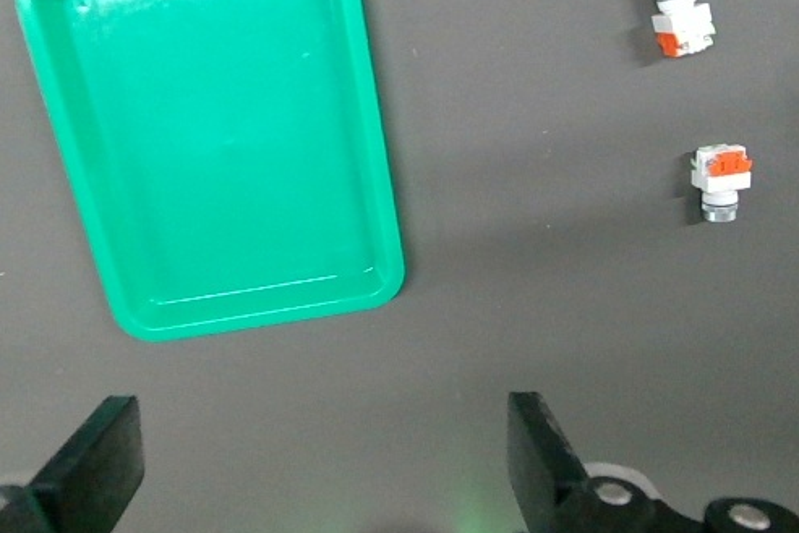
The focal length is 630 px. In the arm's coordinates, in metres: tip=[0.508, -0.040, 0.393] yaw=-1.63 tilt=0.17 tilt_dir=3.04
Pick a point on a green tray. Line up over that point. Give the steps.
Green tray: pixel (201, 57)
Where the gripper would land: (357, 156)
Error right in the picture ≈ -0.127 m
Error up in the picture ≈ 0.086 m
Picture right, in the arm's axes = (cos(yaw), sin(yaw)) = (cos(-1.63), sin(-1.63)) = (-0.059, -0.998)
Picture up, in the arm's axes = (-sin(yaw), cos(yaw)) = (0.998, -0.059)
Move = error right * picture right + error up * picture up = -0.127 * (-0.059, -0.998) + 0.086 * (0.998, -0.059) = (0.093, 0.122) m
Target = tip + move = (0.508, -0.040) + (0.093, 0.122) = (0.601, 0.082) m
Distance to move = sqrt(0.093^2 + 0.122^2) = 0.153 m
Lined up already (within 0.02 m)? 0.153 >= 0.02, so no
